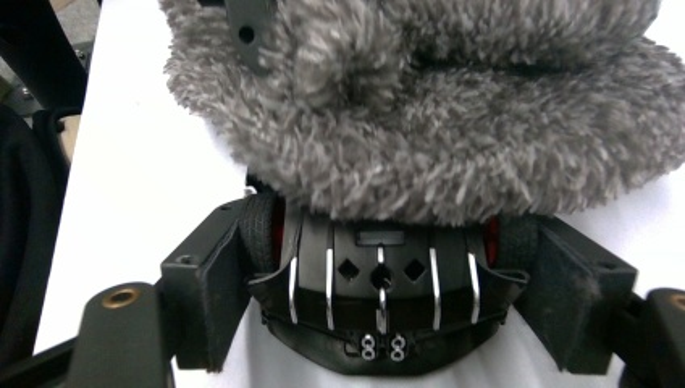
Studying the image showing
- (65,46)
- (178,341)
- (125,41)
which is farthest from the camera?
(65,46)

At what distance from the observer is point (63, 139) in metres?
0.266

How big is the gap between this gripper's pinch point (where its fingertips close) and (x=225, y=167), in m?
0.056

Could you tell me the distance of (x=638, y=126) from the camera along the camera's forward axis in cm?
7.4

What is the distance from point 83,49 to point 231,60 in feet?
4.860

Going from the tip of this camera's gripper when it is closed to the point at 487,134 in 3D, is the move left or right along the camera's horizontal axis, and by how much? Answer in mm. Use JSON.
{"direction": "right", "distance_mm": 21}

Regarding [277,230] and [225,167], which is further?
[225,167]

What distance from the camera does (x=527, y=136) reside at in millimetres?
72

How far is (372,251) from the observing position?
70 mm

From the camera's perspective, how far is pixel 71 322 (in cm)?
10.4

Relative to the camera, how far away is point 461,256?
70mm

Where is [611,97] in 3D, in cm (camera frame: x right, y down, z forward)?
(5.9, -2.1, 7.7)

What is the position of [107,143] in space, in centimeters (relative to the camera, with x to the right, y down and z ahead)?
(-9.2, -2.0, 13.7)

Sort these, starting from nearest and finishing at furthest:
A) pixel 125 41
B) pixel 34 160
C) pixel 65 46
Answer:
pixel 125 41 < pixel 34 160 < pixel 65 46

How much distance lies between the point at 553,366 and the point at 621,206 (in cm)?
5.7

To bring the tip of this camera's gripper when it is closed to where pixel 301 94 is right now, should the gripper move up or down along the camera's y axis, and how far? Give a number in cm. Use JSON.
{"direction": "up", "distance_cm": 2.6}

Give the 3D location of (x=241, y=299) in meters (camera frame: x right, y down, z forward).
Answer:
(-0.023, 0.024, 0.079)

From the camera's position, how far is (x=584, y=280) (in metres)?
0.061

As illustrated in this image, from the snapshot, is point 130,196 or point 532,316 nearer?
point 532,316

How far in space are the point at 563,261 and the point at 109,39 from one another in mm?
206

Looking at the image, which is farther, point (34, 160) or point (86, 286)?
point (34, 160)

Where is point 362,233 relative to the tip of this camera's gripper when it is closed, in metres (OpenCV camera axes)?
(-0.005, 0.001, -0.041)

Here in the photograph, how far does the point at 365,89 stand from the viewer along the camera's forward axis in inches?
2.97

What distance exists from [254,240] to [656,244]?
0.382ft

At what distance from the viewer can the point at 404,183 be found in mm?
69

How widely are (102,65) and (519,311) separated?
0.191m

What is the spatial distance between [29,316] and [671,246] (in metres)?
0.276
